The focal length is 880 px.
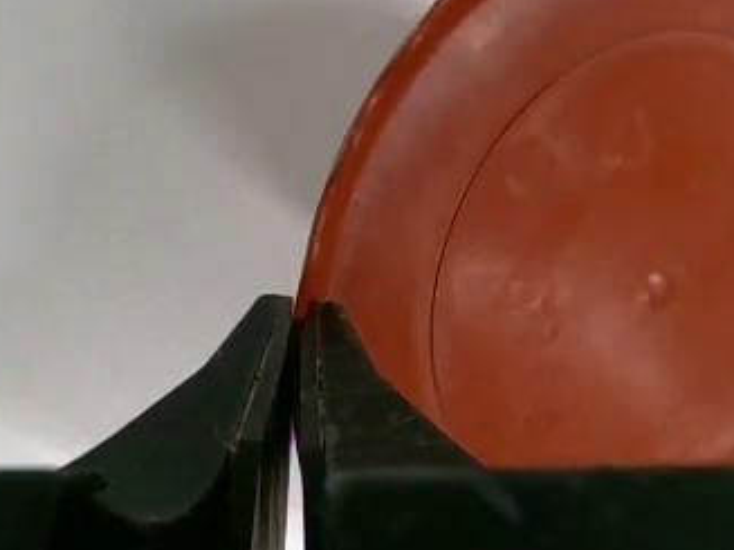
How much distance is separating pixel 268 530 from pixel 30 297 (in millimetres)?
169

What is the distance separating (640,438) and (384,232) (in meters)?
0.07

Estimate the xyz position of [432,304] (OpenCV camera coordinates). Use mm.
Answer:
(11, 5, 157)

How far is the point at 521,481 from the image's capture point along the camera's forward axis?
34mm

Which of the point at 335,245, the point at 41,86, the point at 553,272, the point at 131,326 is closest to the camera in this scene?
the point at 335,245

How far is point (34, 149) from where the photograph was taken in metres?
0.24

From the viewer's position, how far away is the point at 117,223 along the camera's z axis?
0.812ft

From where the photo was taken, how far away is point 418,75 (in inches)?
5.49

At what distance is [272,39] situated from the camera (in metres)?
0.25

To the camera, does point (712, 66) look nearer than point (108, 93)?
Yes

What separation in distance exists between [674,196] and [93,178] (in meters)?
0.15

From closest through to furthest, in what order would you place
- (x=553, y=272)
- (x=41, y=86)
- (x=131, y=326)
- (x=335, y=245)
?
(x=335, y=245) → (x=553, y=272) → (x=41, y=86) → (x=131, y=326)

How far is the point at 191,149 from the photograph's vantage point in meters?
0.25

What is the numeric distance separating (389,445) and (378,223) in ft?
0.21

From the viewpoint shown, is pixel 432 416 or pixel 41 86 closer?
pixel 432 416

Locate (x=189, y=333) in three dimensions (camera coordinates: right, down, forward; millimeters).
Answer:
(-53, 17, 261)

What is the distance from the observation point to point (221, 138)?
0.25m

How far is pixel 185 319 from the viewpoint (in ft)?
0.85

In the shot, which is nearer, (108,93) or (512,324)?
(512,324)

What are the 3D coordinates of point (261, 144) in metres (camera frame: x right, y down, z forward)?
(-0.031, -0.038, 0.253)

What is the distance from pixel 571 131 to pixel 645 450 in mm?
70

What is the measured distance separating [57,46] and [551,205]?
0.15m

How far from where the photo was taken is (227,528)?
7.1 cm
